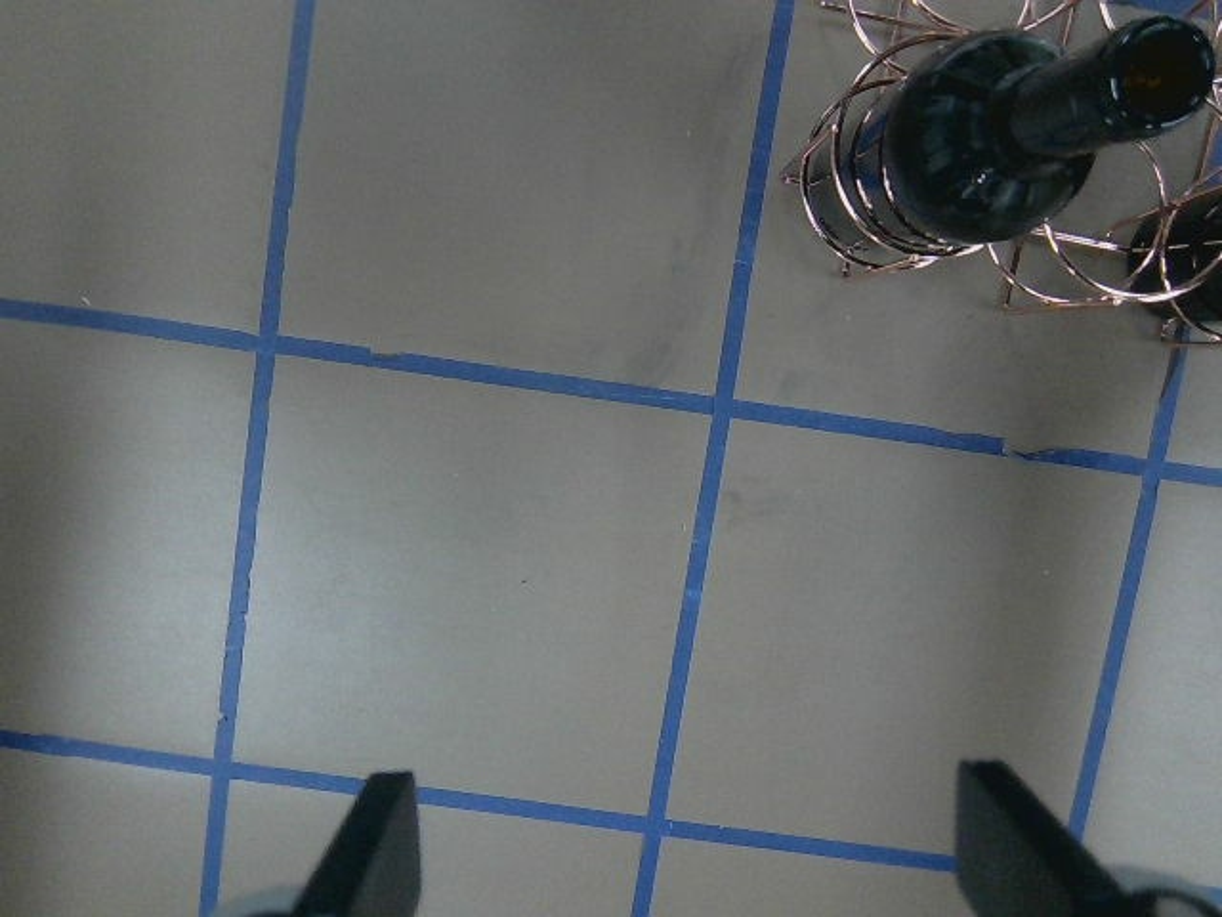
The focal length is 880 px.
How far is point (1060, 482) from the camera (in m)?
0.479
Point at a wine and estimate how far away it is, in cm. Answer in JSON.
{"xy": [974, 151], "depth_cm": 29.0}
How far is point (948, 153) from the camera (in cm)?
29.5
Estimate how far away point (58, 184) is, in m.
0.456
